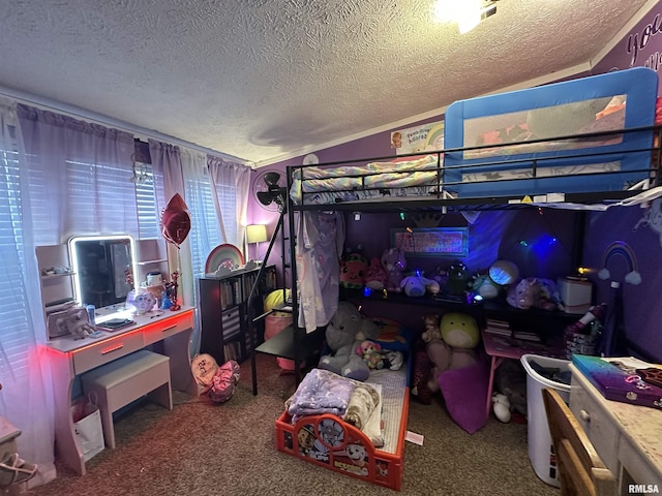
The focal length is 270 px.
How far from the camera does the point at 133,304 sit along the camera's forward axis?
218 centimetres

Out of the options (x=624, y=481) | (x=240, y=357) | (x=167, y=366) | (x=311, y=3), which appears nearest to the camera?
(x=624, y=481)

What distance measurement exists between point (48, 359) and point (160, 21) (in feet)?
6.74

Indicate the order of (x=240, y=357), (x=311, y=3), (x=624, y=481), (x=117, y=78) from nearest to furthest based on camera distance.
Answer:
1. (x=624, y=481)
2. (x=311, y=3)
3. (x=117, y=78)
4. (x=240, y=357)

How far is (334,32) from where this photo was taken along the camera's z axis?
4.57 ft

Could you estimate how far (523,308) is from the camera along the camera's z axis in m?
2.14

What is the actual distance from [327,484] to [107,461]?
4.72ft

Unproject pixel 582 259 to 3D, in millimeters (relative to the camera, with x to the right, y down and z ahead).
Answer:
(2061, 97, 2195)

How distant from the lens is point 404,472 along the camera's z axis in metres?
1.60

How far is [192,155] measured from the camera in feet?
9.02

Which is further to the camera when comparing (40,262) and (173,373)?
(173,373)

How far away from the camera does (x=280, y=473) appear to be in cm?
161

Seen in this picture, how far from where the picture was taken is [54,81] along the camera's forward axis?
1.56 m

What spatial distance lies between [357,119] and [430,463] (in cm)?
275

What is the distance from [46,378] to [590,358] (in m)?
3.09

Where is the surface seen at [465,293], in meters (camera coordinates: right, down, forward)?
(1.23, 0.42, 2.44)

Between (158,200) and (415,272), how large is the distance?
2542 millimetres

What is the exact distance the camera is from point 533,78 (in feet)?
7.13

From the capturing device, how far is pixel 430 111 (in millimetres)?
2586

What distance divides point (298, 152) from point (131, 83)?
186 cm

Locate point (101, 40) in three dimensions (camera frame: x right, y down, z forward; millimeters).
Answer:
(-1085, -982, 1271)

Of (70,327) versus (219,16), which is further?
(70,327)

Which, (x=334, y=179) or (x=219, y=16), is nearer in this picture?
(x=219, y=16)
